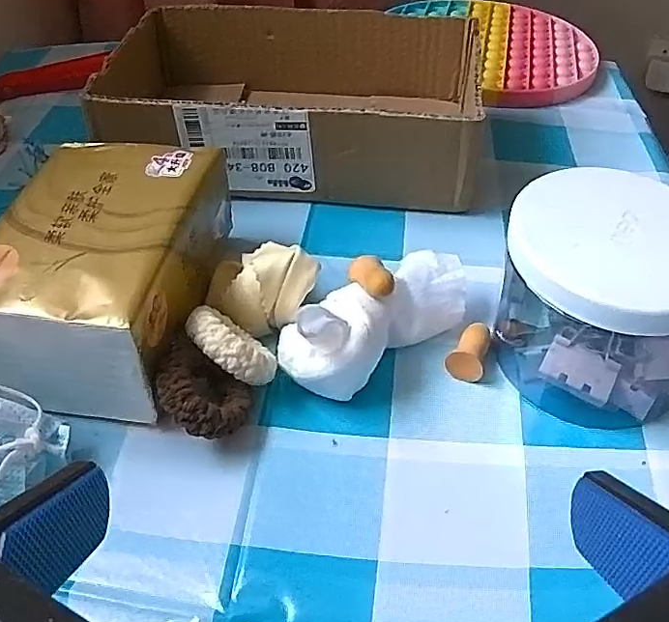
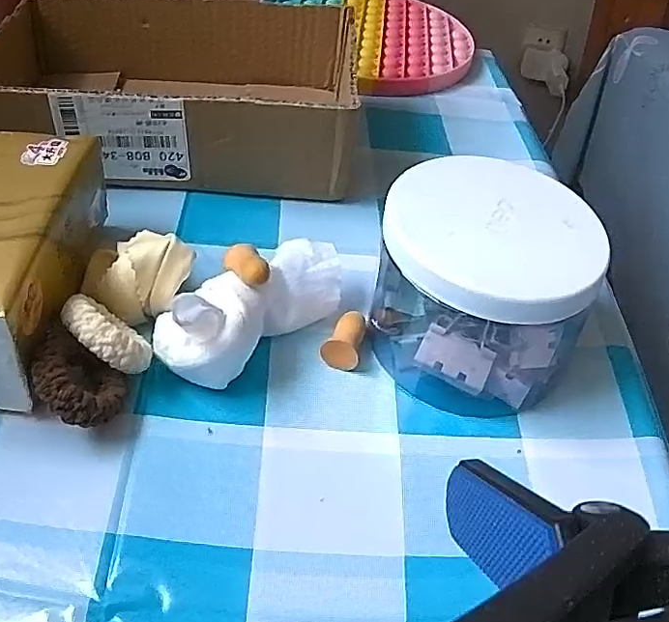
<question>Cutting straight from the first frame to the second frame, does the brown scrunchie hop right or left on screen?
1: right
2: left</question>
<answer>2</answer>
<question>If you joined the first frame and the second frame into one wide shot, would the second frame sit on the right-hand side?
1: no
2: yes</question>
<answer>2</answer>
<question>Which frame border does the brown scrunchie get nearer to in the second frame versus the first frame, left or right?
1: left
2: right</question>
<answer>1</answer>
